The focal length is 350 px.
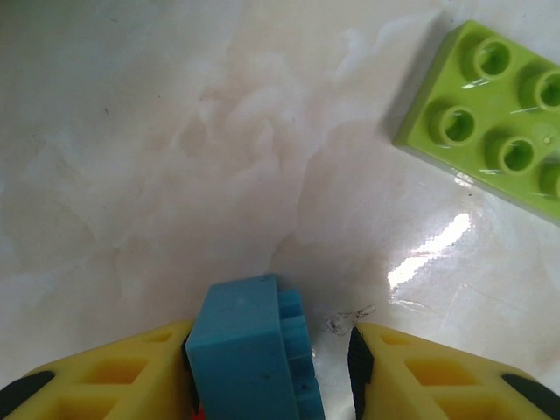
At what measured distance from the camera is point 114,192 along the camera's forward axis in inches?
3.66

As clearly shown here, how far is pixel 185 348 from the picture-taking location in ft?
0.228

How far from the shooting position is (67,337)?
0.100 m

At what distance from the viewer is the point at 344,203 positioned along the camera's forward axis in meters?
0.095

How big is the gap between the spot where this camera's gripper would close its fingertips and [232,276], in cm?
2.1

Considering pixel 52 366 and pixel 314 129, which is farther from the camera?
pixel 314 129

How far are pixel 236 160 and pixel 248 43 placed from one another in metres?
0.030

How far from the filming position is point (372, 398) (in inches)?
2.96

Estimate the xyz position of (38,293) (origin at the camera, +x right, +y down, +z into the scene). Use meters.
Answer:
(-0.068, 0.023, 0.097)

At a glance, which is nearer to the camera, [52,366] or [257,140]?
[52,366]

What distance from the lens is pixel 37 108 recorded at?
89mm

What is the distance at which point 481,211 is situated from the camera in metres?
0.096

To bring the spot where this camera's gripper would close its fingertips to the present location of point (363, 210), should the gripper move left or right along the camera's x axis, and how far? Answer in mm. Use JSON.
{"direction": "right", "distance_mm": 24}

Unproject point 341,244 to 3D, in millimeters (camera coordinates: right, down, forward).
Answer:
(19, 9, 97)

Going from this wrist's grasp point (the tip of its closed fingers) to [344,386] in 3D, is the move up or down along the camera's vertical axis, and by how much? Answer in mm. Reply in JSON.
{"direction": "down", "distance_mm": 19}

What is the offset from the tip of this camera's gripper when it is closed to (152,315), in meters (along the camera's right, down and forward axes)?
(-0.036, -0.005, 0.005)

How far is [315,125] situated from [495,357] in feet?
0.290

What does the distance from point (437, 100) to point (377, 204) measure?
1.18 inches

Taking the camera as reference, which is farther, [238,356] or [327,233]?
[327,233]

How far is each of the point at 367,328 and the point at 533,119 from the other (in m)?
0.065

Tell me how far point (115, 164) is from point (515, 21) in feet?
0.364

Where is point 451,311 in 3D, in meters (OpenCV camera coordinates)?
(0.052, 0.029, 0.101)

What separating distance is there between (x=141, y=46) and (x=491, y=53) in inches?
3.34

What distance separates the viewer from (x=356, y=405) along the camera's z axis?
0.089m

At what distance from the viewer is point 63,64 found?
8.7 cm
